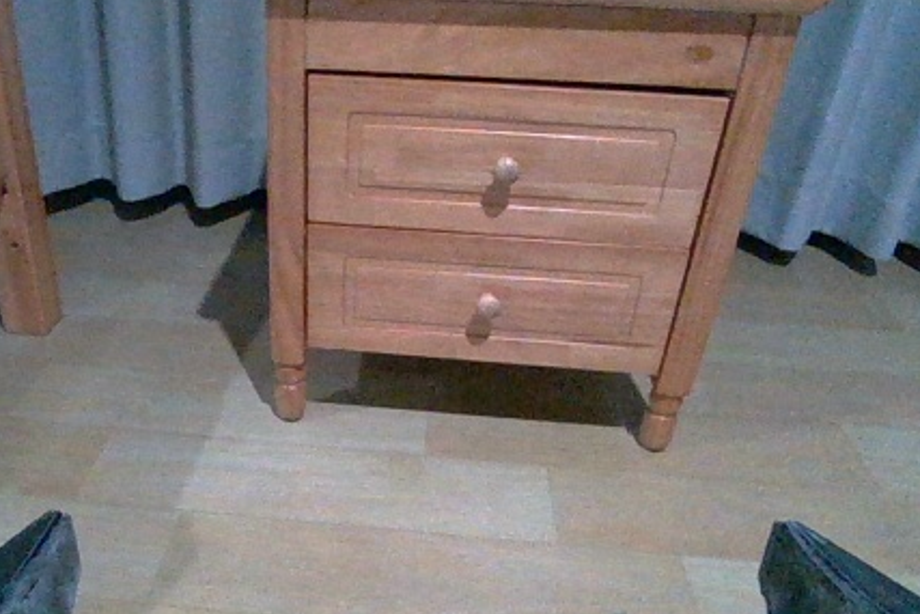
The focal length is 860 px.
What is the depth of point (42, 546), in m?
0.09
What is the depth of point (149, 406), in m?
0.98
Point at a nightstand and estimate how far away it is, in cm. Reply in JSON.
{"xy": [520, 121], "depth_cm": 75.3}
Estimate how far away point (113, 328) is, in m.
1.13
